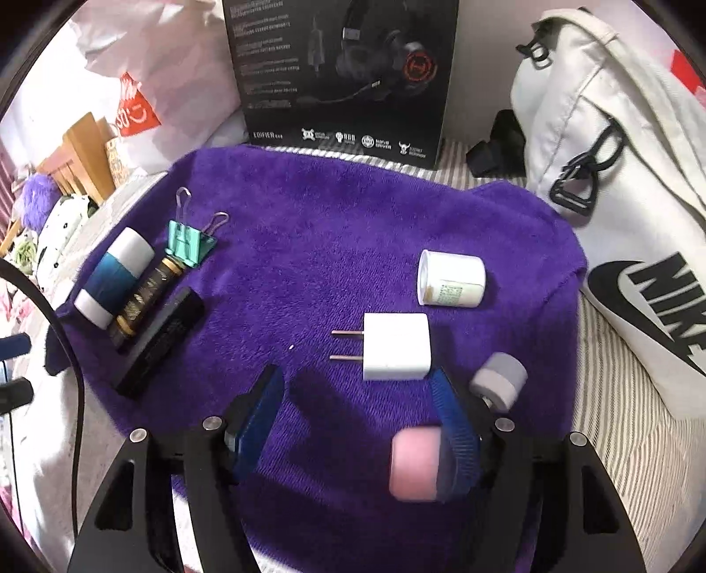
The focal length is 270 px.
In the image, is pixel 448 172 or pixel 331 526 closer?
pixel 331 526

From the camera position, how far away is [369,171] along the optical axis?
164 millimetres

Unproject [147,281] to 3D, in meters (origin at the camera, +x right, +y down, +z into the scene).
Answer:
(-0.150, -0.013, 0.150)

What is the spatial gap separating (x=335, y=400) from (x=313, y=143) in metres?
0.242

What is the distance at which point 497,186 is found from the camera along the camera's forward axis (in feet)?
0.519

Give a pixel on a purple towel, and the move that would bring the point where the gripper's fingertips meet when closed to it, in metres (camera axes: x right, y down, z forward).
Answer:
(318, 247), offset (-0.027, -0.070, 0.042)

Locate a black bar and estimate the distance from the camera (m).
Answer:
(161, 340), 0.123 m

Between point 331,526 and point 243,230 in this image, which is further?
point 243,230

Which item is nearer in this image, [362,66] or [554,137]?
[554,137]

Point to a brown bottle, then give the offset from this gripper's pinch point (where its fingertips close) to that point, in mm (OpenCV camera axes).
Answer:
[146, 295], offset (-146, -39, 15)

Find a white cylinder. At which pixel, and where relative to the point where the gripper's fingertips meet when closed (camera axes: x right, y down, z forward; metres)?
(451, 278), offset (0.044, -0.047, -0.002)

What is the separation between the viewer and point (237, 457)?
6.3cm

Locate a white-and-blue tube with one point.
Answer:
(116, 276)

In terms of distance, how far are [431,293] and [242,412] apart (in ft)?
0.326

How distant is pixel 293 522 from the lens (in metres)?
0.091

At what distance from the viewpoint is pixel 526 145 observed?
0.170 metres

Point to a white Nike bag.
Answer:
(618, 199)

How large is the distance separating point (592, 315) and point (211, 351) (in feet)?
0.851

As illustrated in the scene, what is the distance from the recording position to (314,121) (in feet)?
0.716

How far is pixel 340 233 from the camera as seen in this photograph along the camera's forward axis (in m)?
0.175

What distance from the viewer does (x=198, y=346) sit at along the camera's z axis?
13.6 centimetres

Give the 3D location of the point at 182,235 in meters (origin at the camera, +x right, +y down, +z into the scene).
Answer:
(-0.126, -0.046, 0.160)

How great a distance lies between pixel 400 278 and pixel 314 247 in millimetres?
58
